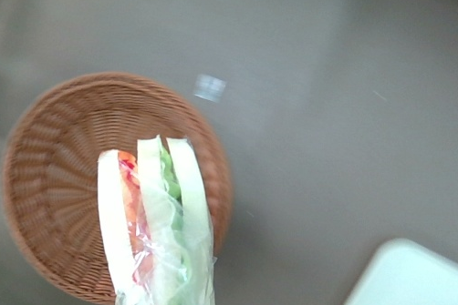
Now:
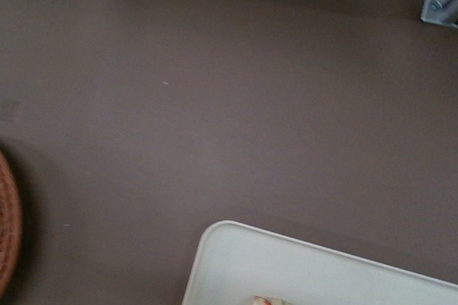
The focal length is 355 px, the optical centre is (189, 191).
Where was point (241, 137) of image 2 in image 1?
[440, 165]
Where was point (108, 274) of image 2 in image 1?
[280, 264]
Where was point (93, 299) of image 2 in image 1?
[262, 283]
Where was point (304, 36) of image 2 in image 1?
out of view
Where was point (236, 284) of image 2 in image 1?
[397, 295]
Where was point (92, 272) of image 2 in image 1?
[266, 260]
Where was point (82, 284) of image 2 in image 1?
[255, 268]
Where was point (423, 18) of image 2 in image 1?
out of view
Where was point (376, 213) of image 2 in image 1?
out of view
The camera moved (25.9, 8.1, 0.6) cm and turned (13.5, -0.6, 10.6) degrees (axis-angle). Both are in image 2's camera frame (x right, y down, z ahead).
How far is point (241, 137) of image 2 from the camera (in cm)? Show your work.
Same point in image 1: (440, 165)
Lens distortion: small
With the camera's turn undone = (440, 165) rotated by (-13.5, 0.6, -10.6) degrees = (443, 202)
Disparity in x = 443 − 241 = 202 px
Pixels from centre = 443 − 189 = 254 px
Depth = (focal length × move right − pixels from centre × move ahead) / disparity = (355 × 25.9 − 254 × 0.6) / 202 = (9194.5 − 152.4) / 202 = 9042.1 / 202 = 44.8 cm
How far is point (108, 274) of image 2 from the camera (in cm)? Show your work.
Same point in image 1: (280, 264)
Lens distortion: small
With the camera's turn undone = (280, 264) rotated by (-13.5, 0.6, -10.6) degrees = (312, 337)
Disparity in x = 312 − 108 = 204 px
Pixels from centre = 312 − 189 = 123 px
Depth = (focal length × move right − pixels from centre × move ahead) / disparity = (355 × 25.9 − 123 × 0.6) / 204 = (9194.5 − 73.8) / 204 = 9120.7 / 204 = 44.7 cm
